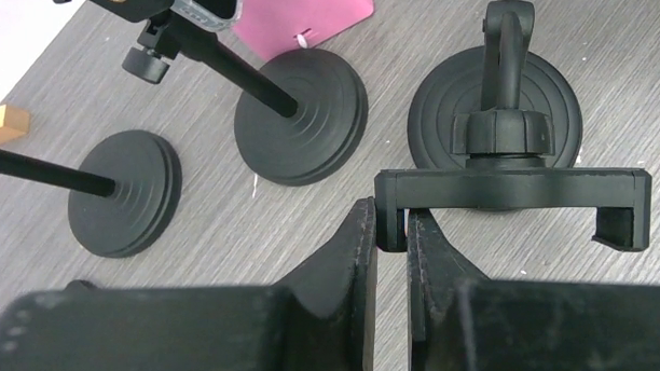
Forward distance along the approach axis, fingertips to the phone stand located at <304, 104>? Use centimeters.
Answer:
About 17.6 centimeters.
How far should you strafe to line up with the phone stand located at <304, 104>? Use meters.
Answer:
Probably 0.067 meters to the left.
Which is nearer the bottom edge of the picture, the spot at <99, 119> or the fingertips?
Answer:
The fingertips are nearer the bottom of the picture than the spot at <99, 119>.
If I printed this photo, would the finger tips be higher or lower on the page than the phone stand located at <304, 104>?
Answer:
The finger tips are lower in the photo.
